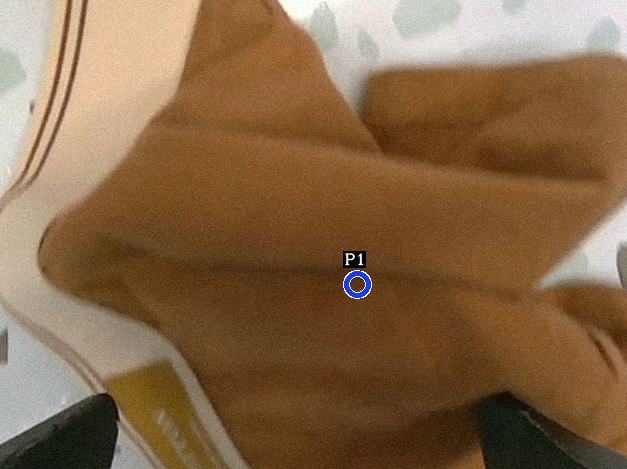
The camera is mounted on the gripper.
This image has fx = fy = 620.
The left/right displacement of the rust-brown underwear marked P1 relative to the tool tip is 0.013 metres right.
